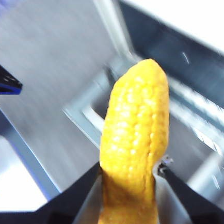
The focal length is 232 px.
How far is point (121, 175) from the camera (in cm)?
11.3
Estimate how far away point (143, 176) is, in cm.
11.3
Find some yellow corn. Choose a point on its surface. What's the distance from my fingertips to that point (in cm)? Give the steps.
Where the fingertips would meet: at (129, 167), depth ≈ 13.4 cm
Yellow corn: at (136, 134), depth ≈ 11.1 cm
Forward = object depth − fingertip depth = 11.1 − 13.4 = -2.3 cm
Right of the fingertips ≈ 0.3 cm
Down from the fingertips ≈ -2.0 cm
Straight-line distance = √(forward² + right² + down²) = √((-2.3)² + 0.3² + (-2.0)²) = 3.1 cm
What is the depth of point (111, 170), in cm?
11.4
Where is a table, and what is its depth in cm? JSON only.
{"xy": [38, 93], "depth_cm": 53.3}
